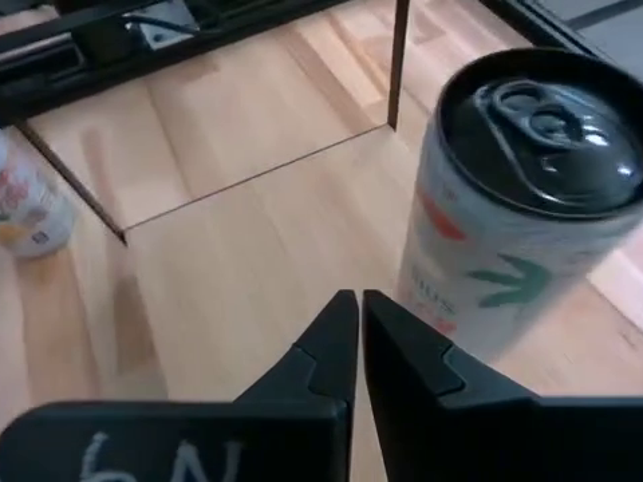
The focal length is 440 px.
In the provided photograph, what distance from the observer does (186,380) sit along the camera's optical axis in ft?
0.76

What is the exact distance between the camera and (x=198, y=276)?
0.26 m

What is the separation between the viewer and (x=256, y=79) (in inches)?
16.34

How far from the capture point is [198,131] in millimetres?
386

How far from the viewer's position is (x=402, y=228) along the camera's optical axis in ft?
0.89

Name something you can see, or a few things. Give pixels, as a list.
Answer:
- white can (529,201)

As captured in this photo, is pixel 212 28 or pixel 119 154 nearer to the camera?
pixel 119 154

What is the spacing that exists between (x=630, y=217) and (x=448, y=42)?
37.4 cm

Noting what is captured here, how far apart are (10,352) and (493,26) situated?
0.50m

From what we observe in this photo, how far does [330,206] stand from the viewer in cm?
28.0

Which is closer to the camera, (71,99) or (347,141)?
(347,141)

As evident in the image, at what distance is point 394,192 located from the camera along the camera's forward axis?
283 millimetres

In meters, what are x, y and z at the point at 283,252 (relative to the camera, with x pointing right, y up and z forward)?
(-0.023, -0.007, 0.266)

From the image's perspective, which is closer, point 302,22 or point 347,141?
point 347,141

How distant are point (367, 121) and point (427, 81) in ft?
0.24

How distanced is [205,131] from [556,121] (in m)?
0.33

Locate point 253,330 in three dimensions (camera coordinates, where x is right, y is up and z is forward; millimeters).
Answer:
(-38, -50, 243)

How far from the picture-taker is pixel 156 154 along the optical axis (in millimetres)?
376
